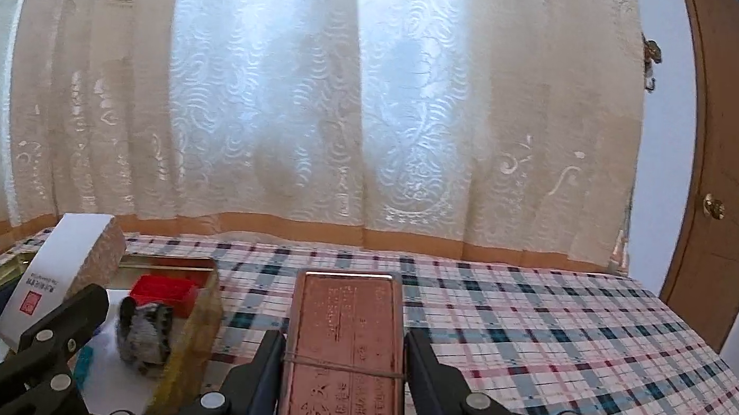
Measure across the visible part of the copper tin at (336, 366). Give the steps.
Physical span ~ 4.0 cm
Endpoints: (284, 364), (403, 370)
Apparent span = sqrt((403 - 284)**2 + (370 - 364)**2) = 119 px
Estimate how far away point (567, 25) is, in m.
0.288
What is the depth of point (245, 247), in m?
0.445
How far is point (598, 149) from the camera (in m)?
0.358
